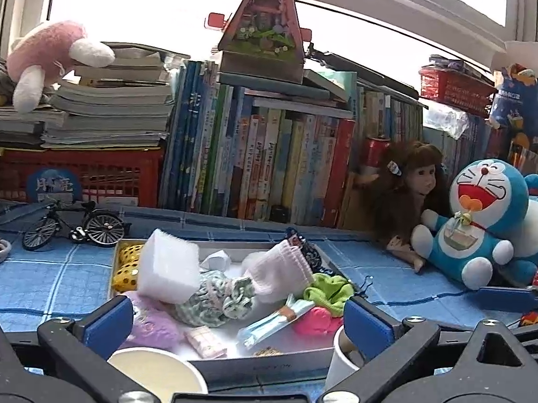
After the wrist spins the camera 360 degrees about its viewing axis, where does the model bicycle appear, left or right? left
Should I tell a person facing the camera to turn to their left from the model bicycle to find the blue plush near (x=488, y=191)? yes
Seen from the camera, which direction should I sweep my arm to get from the blue plush over to the foam block near (x=168, y=275): right or left? left
Would the blue plush slide through a gap that the foam block near (x=168, y=275) only barely fits through? no
If they were exactly equal in size, which would fill more of the frame: the foam block near (x=168, y=275) or the blue plush? the foam block
